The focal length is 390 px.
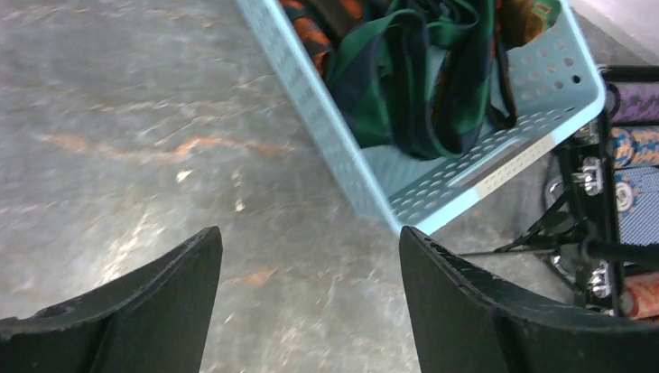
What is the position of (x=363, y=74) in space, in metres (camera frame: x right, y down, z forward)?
(0.020, -0.068, 0.236)

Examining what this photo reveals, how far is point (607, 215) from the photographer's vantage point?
0.37 meters

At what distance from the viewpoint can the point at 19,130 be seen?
0.25 meters

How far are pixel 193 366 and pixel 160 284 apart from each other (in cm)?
3.5

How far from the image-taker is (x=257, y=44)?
1.004 feet

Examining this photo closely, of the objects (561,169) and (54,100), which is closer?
(54,100)

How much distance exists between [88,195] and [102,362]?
0.24 meters

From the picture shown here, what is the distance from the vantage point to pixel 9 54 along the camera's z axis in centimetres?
25.4

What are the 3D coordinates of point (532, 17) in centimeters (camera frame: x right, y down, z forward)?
(14.0, -11.7, 27.3)

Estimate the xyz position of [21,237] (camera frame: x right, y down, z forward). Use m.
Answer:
(-0.208, 0.034, 0.253)

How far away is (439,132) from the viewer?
1.012 ft

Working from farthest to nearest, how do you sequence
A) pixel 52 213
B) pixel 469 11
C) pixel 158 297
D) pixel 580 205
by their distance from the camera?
pixel 580 205 → pixel 469 11 → pixel 52 213 → pixel 158 297

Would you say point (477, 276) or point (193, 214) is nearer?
point (477, 276)

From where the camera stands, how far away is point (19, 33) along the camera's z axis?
10.07 inches

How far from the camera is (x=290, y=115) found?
1.025 feet

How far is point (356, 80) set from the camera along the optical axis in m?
0.24

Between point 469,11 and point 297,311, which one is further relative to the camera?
point 297,311

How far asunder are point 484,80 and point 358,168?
0.12 meters

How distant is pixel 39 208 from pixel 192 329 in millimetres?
219

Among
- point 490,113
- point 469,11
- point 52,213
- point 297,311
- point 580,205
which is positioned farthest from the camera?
point 580,205

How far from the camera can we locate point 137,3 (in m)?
0.28

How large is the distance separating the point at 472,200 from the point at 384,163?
87mm

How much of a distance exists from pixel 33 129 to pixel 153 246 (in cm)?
11.2
